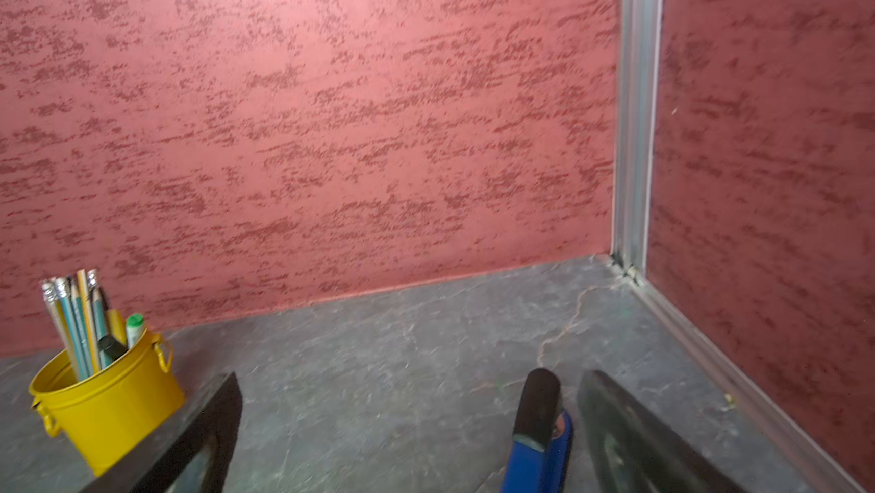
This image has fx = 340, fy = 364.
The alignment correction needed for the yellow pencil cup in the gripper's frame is 29 cm left and 23 cm down.
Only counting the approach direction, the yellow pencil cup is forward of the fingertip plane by 15 cm.
